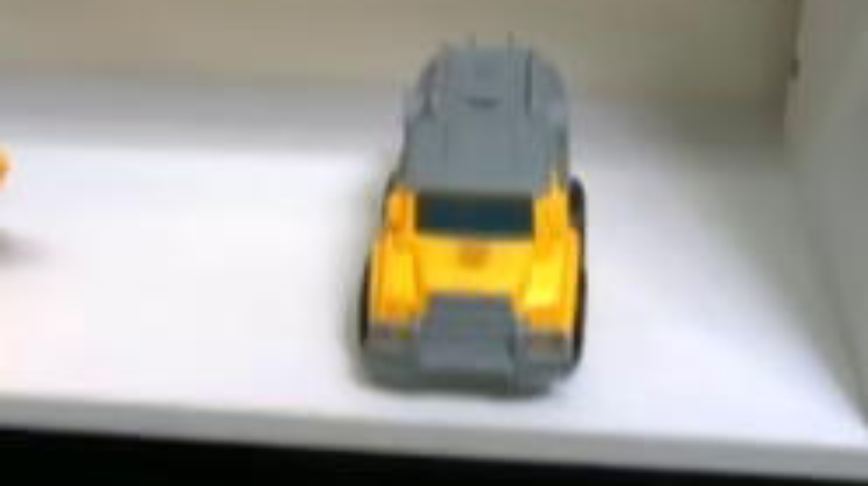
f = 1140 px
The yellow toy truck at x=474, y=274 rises 6.9cm from the shelf.
